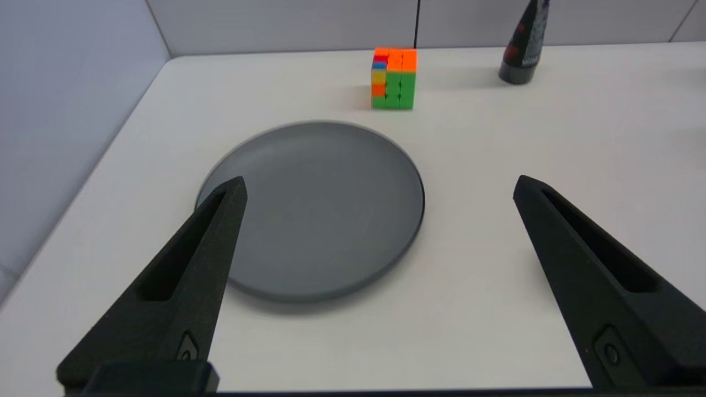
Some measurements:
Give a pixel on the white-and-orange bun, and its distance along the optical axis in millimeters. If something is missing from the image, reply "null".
null
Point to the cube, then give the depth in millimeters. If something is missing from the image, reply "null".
393,77, 437 millimeters
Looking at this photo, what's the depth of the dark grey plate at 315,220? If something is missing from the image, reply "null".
350 millimeters
